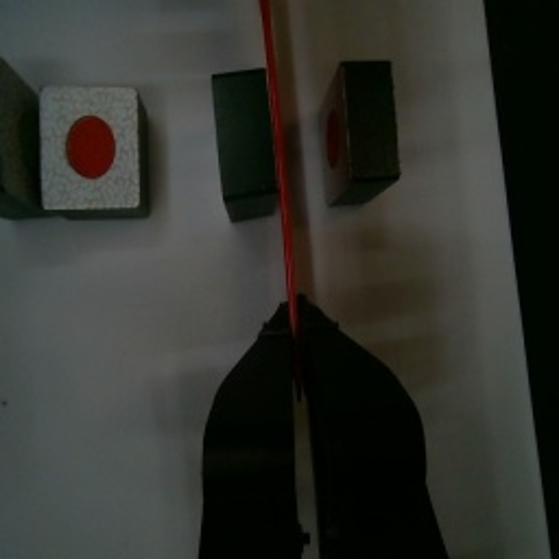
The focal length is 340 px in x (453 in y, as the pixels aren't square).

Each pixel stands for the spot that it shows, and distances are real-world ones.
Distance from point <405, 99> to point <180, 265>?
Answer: Roughly 11 cm.
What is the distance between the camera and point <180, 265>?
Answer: Roughly 14 cm.
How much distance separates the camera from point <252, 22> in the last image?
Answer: Roughly 14 cm.
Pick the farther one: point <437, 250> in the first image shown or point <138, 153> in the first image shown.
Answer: Point <437, 250> in the first image shown.
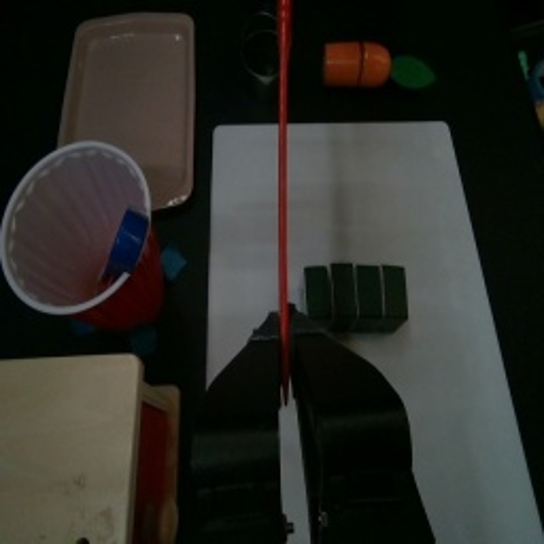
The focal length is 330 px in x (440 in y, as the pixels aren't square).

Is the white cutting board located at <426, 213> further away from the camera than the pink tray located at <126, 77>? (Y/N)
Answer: N.
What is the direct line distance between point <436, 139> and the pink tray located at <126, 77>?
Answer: Roughly 36 cm.
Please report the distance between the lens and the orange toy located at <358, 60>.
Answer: Roughly 36 cm.
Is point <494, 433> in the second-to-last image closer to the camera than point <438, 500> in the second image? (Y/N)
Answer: Y.
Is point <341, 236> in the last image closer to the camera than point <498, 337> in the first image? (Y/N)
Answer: N.
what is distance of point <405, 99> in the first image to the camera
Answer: Roughly 15 cm.
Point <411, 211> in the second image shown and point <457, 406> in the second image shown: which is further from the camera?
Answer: Point <411, 211> in the second image shown.
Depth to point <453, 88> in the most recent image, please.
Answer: Roughly 39 cm.
